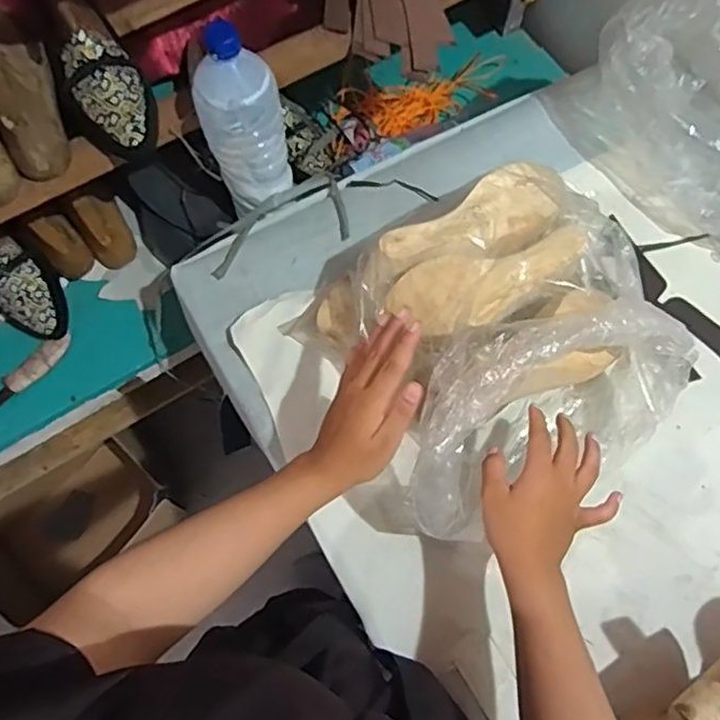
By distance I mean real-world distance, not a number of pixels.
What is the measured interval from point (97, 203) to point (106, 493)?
788mm

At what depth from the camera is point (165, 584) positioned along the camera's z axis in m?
0.415

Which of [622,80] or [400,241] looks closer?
[400,241]

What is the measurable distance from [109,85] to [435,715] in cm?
67.0

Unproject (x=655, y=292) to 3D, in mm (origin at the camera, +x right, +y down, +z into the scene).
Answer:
(328, -73, 693)

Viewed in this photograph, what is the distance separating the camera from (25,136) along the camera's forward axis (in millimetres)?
649

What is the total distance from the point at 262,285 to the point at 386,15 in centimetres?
34.1

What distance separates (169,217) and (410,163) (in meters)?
0.333

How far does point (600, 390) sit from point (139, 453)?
0.955 metres

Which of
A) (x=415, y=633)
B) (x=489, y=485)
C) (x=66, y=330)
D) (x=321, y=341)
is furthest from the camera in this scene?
(x=66, y=330)

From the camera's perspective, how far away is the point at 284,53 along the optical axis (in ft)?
2.454

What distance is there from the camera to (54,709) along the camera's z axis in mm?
255

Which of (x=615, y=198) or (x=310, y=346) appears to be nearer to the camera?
(x=310, y=346)

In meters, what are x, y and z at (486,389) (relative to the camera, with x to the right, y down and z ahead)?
(0.093, 0.022, 0.454)

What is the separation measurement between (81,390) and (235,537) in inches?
18.34

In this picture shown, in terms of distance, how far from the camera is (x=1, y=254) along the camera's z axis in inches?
31.46

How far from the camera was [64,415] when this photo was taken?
820 millimetres

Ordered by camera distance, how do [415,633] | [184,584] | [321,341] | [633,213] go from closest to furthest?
[184,584] → [415,633] → [321,341] → [633,213]

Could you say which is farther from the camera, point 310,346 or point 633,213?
point 633,213

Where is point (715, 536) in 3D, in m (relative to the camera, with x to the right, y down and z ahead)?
(0.350, 0.174, 0.593)

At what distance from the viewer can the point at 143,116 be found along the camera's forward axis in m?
0.679

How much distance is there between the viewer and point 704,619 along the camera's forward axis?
56.2 centimetres

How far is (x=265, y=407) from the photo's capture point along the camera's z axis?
0.647m
